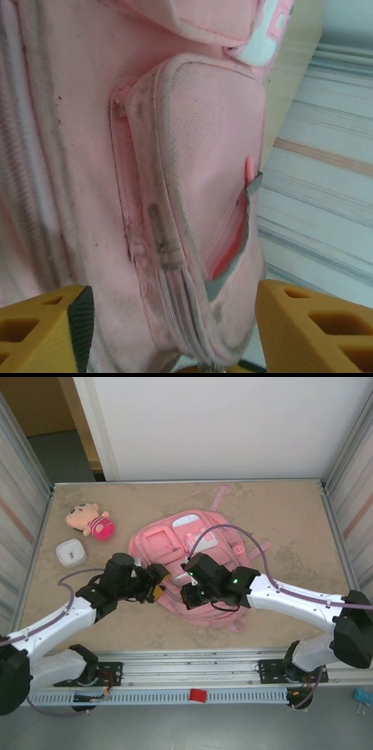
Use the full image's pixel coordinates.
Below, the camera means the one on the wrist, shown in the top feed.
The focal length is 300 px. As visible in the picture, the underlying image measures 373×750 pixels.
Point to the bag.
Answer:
(178, 178)

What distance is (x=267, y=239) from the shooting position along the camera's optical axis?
745 mm

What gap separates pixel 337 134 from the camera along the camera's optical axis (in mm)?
745

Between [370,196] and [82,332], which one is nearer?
[82,332]

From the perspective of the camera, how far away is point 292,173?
76.0 centimetres

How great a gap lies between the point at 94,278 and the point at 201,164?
65mm

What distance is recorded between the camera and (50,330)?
0.207 ft

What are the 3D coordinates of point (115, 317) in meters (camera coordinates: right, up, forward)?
(-0.028, -0.052, 0.120)

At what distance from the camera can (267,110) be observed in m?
0.580

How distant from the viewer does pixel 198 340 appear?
0.397ft

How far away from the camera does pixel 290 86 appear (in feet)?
2.179

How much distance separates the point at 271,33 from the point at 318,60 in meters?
0.697

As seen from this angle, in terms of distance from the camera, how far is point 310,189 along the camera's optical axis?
0.738 m

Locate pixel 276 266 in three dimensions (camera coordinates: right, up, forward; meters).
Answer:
(0.212, -0.189, 0.726)

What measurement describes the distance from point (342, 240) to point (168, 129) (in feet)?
2.296

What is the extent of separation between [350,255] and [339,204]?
11.5 centimetres

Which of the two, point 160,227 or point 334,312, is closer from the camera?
point 334,312
